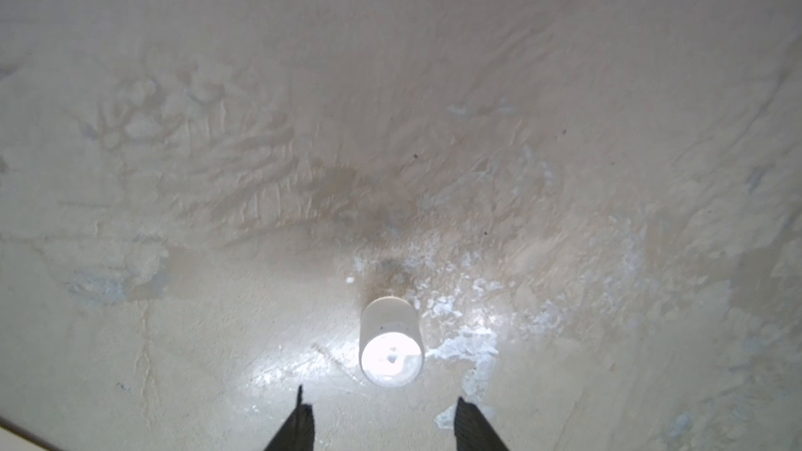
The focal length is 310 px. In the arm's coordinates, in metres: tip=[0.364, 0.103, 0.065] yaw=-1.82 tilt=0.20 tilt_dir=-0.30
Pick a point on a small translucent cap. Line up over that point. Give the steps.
Small translucent cap: at (389, 343)
Spot straight below the gripper: (382, 378)
Gap right in the picture: about 0.002 m
Gap up in the picture: about 0.014 m
Picture right, in the arm's axes = (cos(yaw), sin(yaw)) = (cos(-1.82), sin(-1.82)) = (-0.247, -0.969)
Picture up, in the arm's axes = (-sin(yaw), cos(yaw)) = (0.969, -0.247)
Move = gap right * picture right + gap up * picture up = 0.002 * (-0.247, -0.969) + 0.014 * (0.969, -0.247) = (0.013, -0.005) m
New position = tip + move = (0.364, 0.103) + (0.013, -0.005) = (0.377, 0.098) m
Distance to move = sqrt(0.013^2 + (-0.005)^2) = 0.014 m
Lined up to begin with (within 0.02 m)? 0.014 < 0.02, so yes
